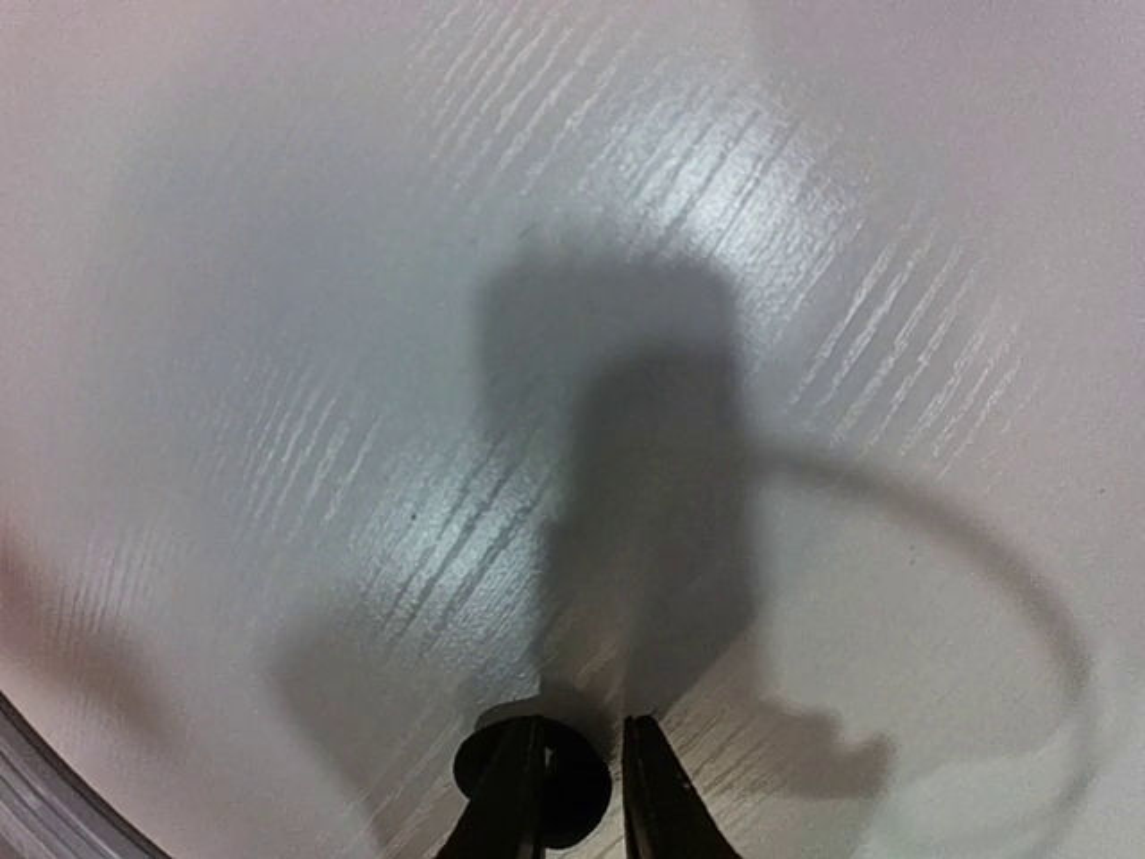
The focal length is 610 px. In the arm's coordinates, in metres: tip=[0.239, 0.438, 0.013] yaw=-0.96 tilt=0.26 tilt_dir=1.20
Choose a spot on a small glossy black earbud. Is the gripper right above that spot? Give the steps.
Small glossy black earbud: pixel (576, 809)
Going straight down, the gripper lands at: (584, 734)
Error right in the image ≈ -0.001 m
Error up in the image ≈ -0.015 m
Image right, in the arm's axes = (cos(yaw), sin(yaw)) = (cos(-0.96), sin(-0.96)) = (0.574, -0.819)
Image up, in the arm's axes = (-sin(yaw), cos(yaw)) = (0.819, 0.574)
Move = error right * image right + error up * image up = -0.001 * (0.574, -0.819) + (-0.015) * (0.819, 0.574) = (-0.013, -0.008) m
New position = tip + move = (0.239, 0.438) + (-0.013, -0.008) = (0.226, 0.430) m
Distance to move = sqrt((-0.013)^2 + (-0.008)^2) = 0.015 m
Lined up (within 0.02 m)? 0.015 < 0.02, so yes
